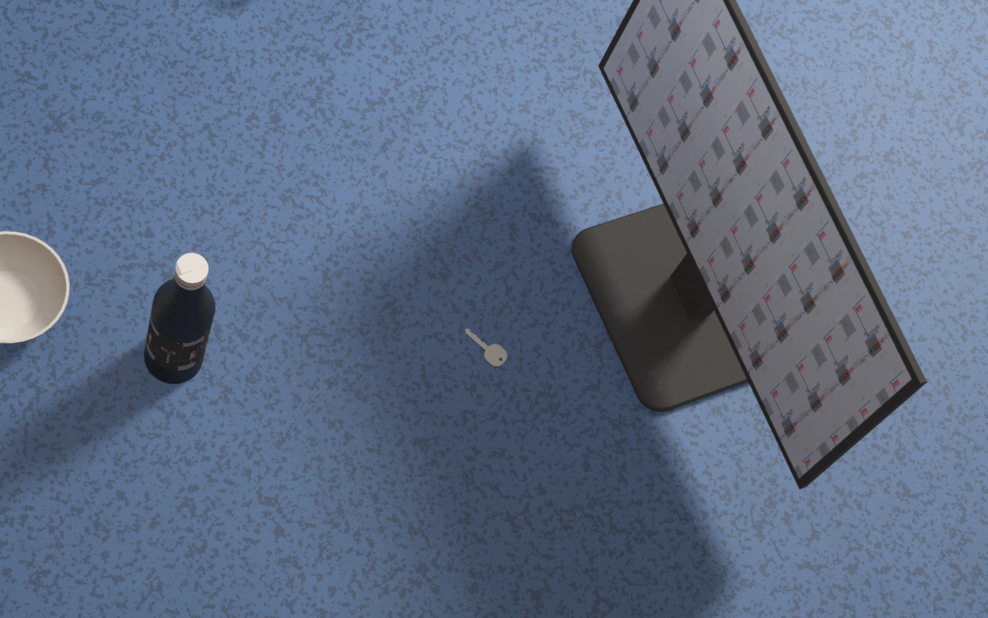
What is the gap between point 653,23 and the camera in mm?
2134

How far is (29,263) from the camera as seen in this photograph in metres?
2.154

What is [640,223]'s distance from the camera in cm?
232.4

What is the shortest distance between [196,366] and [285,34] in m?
0.416

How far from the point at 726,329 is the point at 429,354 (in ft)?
1.019

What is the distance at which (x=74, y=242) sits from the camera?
218.7 centimetres

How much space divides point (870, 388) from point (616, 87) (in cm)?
48.7

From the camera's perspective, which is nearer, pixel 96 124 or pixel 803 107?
pixel 96 124

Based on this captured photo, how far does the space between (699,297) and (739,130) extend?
271 millimetres

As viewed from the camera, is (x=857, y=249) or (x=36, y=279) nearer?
(x=857, y=249)

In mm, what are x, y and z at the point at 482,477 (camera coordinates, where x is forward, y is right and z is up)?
(2185, -12, -173)

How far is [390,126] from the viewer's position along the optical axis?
2315 mm

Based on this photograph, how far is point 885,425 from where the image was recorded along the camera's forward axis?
7.565 ft

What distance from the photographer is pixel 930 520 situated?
227.4 cm

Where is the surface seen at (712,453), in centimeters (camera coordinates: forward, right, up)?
(225.0, 23.2, -15.3)

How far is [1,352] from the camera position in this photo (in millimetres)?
2126

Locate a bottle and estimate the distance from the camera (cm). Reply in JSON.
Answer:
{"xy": [180, 323], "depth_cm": 201.5}

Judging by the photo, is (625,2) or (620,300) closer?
(620,300)
